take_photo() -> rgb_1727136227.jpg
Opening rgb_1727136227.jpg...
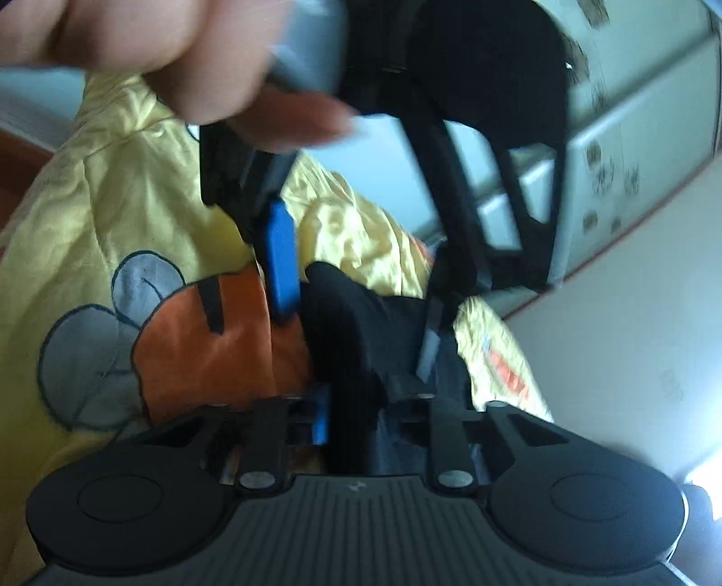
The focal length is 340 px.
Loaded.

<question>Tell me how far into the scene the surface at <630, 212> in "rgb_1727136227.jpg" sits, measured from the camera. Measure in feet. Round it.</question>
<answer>4 feet</answer>
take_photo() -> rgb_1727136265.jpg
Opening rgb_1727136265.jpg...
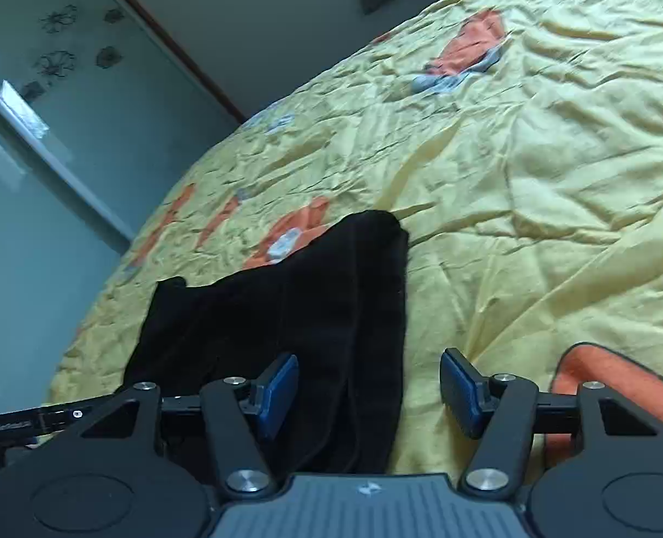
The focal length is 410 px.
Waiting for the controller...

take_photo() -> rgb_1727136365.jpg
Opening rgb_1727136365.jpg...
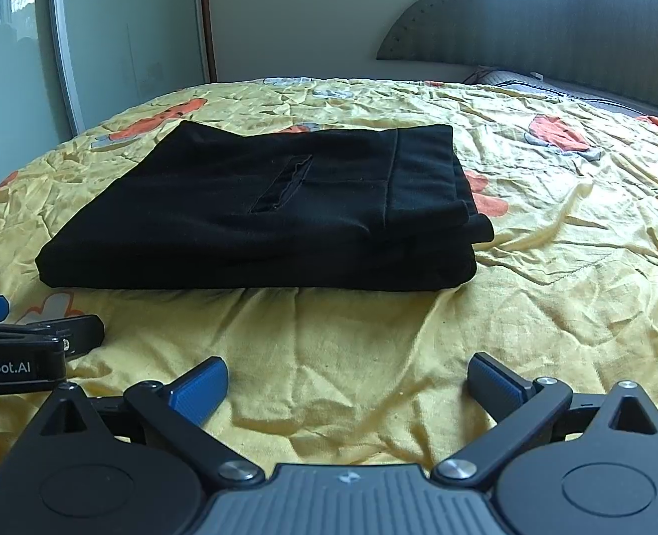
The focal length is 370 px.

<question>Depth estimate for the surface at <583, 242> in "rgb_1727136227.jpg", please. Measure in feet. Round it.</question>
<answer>4 feet</answer>
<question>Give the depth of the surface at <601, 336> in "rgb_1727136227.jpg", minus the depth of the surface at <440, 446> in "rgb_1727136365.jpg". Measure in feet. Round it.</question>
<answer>4 feet</answer>
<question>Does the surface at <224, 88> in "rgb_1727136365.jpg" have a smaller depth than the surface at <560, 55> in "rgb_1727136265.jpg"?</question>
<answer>no</answer>
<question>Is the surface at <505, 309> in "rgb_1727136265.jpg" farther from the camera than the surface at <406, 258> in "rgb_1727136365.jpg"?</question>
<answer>no</answer>
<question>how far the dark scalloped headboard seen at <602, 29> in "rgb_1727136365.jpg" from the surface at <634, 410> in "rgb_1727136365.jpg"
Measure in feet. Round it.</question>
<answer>5 feet</answer>
